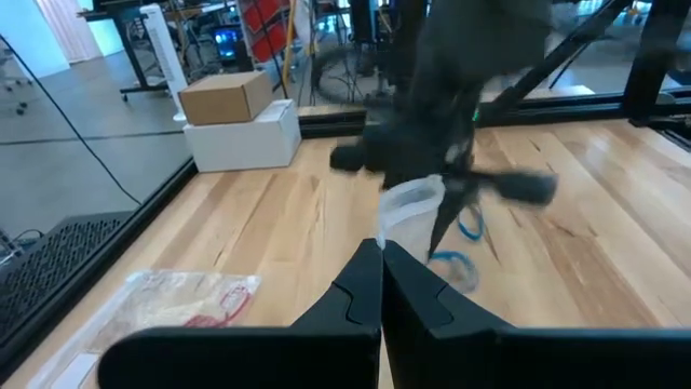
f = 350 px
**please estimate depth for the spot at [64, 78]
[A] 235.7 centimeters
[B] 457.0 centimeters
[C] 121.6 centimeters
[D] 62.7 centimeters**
B

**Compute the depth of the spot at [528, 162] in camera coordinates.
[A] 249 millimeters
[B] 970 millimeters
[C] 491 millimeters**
C

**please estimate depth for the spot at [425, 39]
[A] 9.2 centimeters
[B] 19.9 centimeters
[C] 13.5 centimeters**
B

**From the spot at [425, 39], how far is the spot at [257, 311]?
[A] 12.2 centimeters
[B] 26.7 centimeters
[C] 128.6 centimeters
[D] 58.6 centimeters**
B

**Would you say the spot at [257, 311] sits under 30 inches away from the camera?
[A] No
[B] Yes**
B

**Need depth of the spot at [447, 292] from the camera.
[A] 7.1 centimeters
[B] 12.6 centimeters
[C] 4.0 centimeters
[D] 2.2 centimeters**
A

